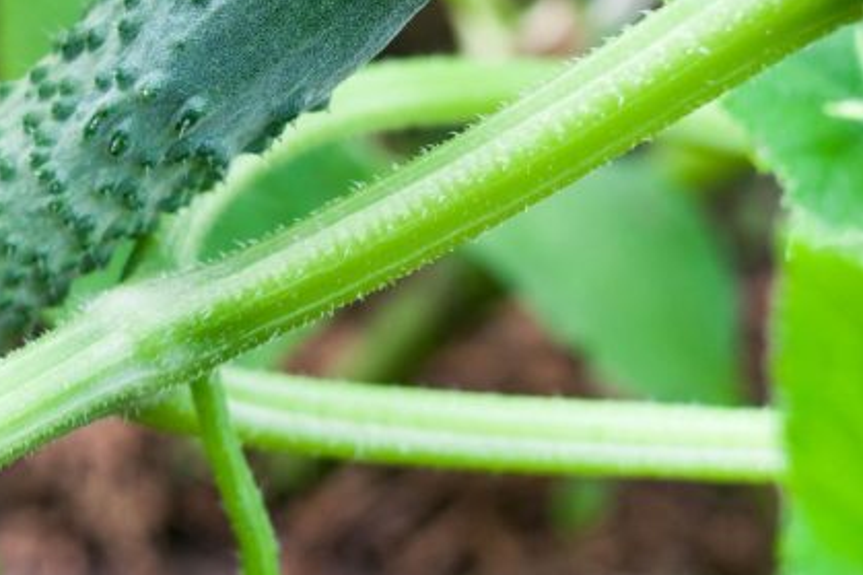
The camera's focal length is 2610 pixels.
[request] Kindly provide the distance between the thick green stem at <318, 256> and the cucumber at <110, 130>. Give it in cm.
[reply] 3 cm
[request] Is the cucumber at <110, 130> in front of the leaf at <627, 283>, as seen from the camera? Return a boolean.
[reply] true
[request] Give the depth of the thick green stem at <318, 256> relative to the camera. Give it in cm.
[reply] 25 cm
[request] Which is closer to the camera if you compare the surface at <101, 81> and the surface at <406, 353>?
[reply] the surface at <101, 81>
